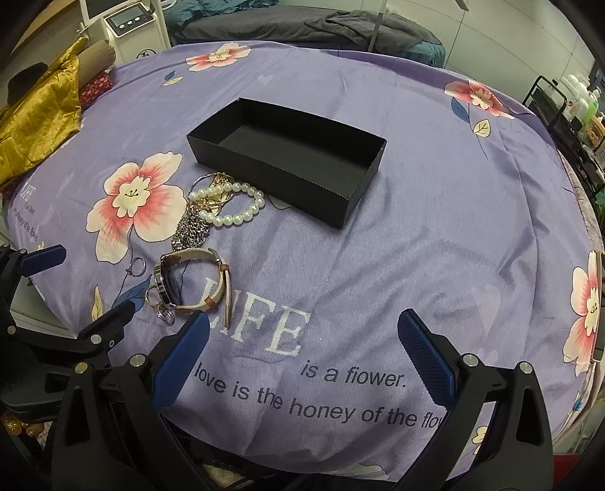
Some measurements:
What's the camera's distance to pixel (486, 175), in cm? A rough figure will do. about 23 cm
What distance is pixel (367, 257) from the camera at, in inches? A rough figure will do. about 7 in
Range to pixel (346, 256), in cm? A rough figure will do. about 19 cm
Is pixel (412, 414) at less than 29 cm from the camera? yes
